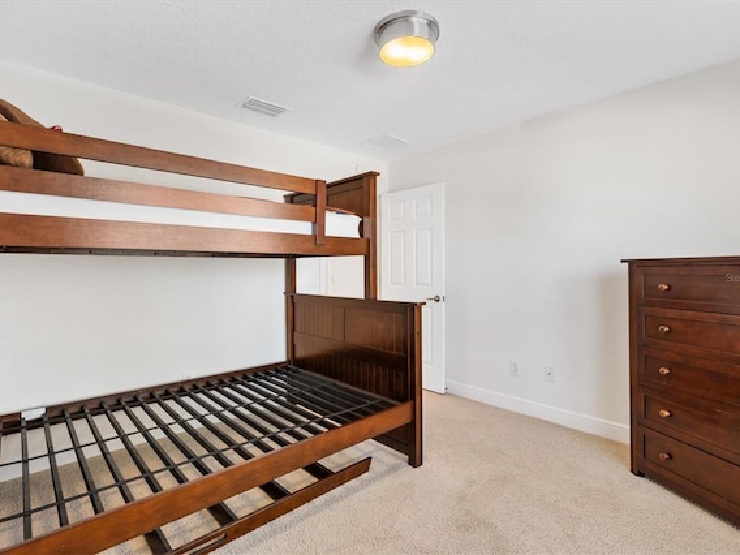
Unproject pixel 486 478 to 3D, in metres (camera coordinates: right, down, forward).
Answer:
(0.62, 1.08, 2.05)

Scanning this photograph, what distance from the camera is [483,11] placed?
168 cm

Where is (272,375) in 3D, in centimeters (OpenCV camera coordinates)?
(-69, 70, 263)

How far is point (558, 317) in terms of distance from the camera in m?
2.84

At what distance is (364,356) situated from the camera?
2364mm

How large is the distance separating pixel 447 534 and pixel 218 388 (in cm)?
152

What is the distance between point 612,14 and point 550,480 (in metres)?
2.29

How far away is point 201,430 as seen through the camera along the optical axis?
7.92 ft

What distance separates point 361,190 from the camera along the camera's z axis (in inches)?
94.2

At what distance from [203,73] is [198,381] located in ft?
6.14

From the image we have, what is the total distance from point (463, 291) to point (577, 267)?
3.10ft

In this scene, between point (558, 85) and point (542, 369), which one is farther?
point (542, 369)

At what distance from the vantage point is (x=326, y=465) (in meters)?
2.13

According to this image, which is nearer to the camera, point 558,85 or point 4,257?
point 4,257

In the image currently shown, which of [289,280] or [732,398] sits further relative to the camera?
[289,280]

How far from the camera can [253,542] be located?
59.9 inches

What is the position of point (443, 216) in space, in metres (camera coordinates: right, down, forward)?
(0.67, -0.56, 3.46)

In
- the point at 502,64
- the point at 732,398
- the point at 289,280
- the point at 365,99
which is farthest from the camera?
the point at 289,280

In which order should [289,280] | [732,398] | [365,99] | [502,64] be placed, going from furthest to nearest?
1. [289,280]
2. [365,99]
3. [502,64]
4. [732,398]

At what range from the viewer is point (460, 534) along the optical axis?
1601mm

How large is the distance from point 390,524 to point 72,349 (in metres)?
1.99

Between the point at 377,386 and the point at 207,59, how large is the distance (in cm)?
208

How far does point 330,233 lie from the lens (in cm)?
214
